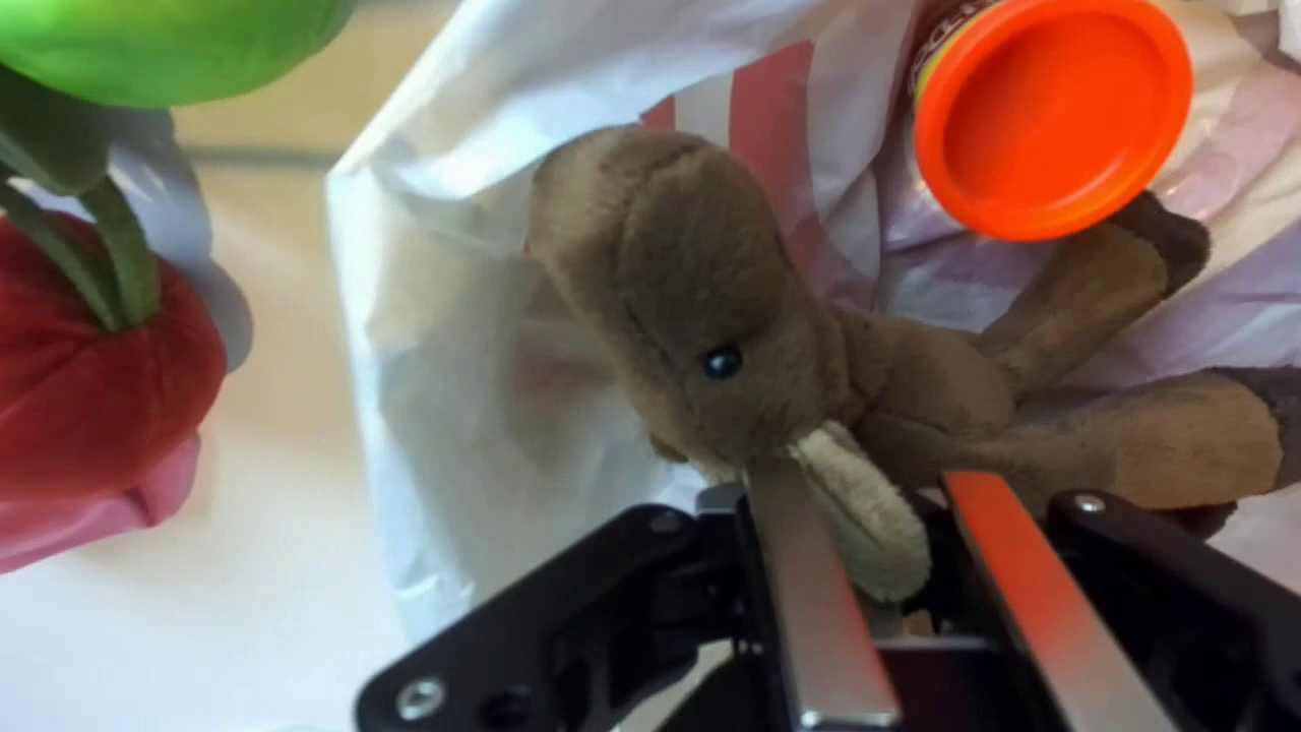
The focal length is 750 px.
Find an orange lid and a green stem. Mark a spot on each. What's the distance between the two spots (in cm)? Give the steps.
Orange lid: pixel (1054, 100), depth ≈ 15.4 cm
Green stem: pixel (106, 204), depth ≈ 18.5 cm
Offset across the image ≈ 21.9 cm
Depth offset = 18.5 - 15.4 = 3.1 cm
Straight-line distance = sqrt(offset across the image^2 + depth offset^2) = sqrt(21.9^2 + 3.1^2) = 22.1 cm
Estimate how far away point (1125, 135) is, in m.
0.157
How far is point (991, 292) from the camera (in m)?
0.211
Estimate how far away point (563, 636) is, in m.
0.091
